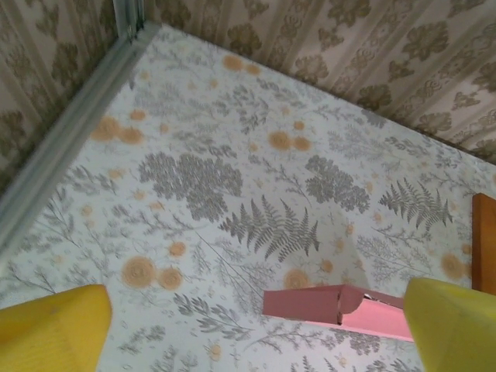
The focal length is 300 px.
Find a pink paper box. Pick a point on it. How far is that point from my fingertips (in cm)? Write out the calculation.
Where the fingertips would meet: at (256, 296), depth ~ 9.4 cm
Pink paper box: at (343, 306), depth ~ 25.5 cm
Forward = object depth - fingertip depth = 25.5 - 9.4 = 16.1 cm
Right of the fingertips ~ 7.7 cm
Down from the fingertips ~ 6.8 cm
Total distance = sqrt(forward**2 + right**2 + down**2) = sqrt(16.1**2 + 7.7**2 + 6.8**2) = 19.1 cm
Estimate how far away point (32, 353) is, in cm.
6.4
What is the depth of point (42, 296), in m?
0.347
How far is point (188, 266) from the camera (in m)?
0.403
